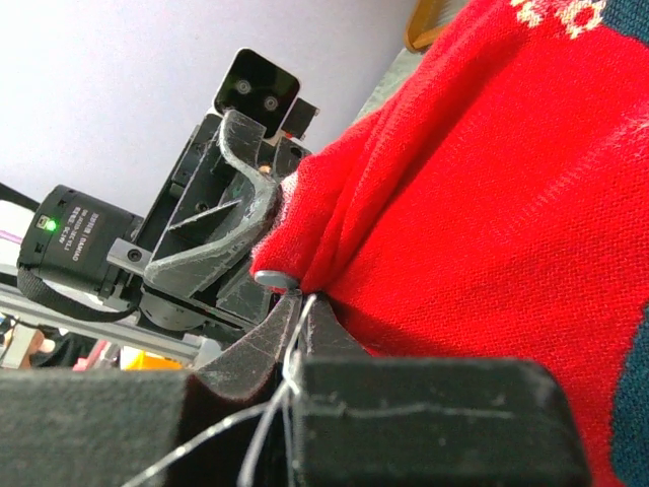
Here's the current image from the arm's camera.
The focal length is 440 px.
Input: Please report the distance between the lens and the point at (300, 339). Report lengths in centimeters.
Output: 9.9
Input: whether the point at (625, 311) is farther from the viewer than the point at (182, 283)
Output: No
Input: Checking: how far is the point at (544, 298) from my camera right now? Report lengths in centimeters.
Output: 9.1
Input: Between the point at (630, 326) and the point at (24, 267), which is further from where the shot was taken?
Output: point at (24, 267)
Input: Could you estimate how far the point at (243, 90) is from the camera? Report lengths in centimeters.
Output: 25.3
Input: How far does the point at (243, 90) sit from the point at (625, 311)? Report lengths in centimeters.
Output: 22.4
